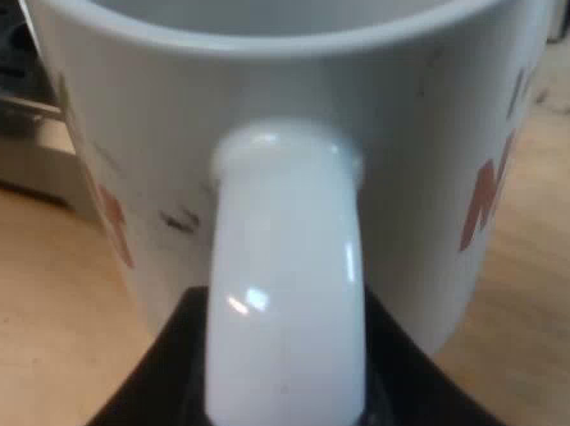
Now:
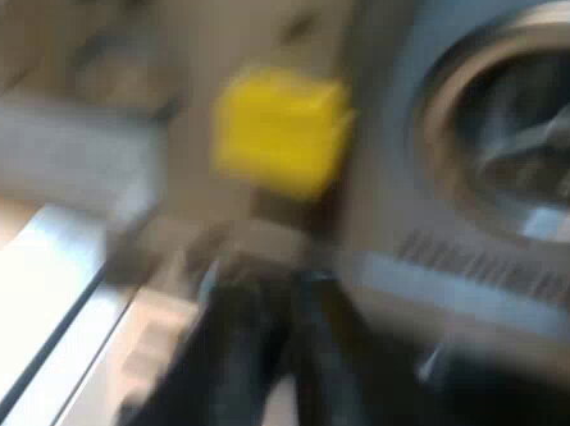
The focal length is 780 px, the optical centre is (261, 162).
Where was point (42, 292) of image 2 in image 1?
out of view
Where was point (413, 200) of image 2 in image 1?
out of view
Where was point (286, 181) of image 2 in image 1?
out of view
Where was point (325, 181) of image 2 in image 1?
out of view
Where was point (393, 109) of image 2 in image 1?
out of view
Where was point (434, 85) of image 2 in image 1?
out of view
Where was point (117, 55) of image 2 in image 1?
out of view
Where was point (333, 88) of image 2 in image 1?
out of view
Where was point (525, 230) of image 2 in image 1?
out of view
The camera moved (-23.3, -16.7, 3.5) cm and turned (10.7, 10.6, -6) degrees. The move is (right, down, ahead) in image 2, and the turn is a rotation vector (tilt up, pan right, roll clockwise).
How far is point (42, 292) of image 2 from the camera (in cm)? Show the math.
Same point in image 1: out of view, so can't triangulate
Depth by eye: about 38.7 cm
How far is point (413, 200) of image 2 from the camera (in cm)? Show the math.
Same point in image 1: out of view, so can't triangulate
Depth by eye: about 14.5 cm
